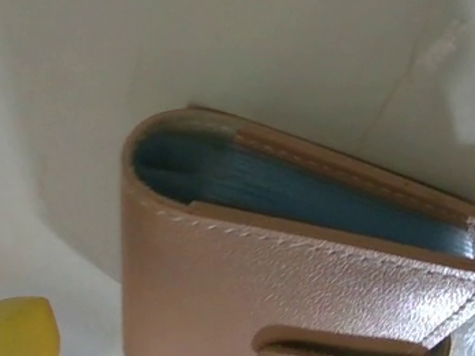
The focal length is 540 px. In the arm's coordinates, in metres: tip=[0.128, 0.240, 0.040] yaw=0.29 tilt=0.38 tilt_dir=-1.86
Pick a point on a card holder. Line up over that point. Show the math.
Card holder: at (300, 277)
Spot straight below the gripper: (334, 276)
Offset right in the picture ≈ -0.007 m
Offset up in the picture ≈ -0.002 m
Picture right, in the arm's axes = (cos(yaw), sin(yaw)) = (cos(0.29), sin(0.29)) = (0.958, 0.286)
Picture up, in the arm's axes = (-sin(yaw), cos(yaw)) = (-0.286, 0.958)
Move = offset right × picture right + offset up × picture up = -0.007 × (0.958, 0.286) + (-0.002) × (-0.286, 0.958) = (-0.006, -0.004) m
New position = tip + move = (0.128, 0.240) + (-0.006, -0.004) = (0.122, 0.236) m
Length of the move = √((-0.006)² + (-0.004)²) = 0.007 m
Lined up to begin with (within 0.02 m)? 0.007 < 0.02, so yes
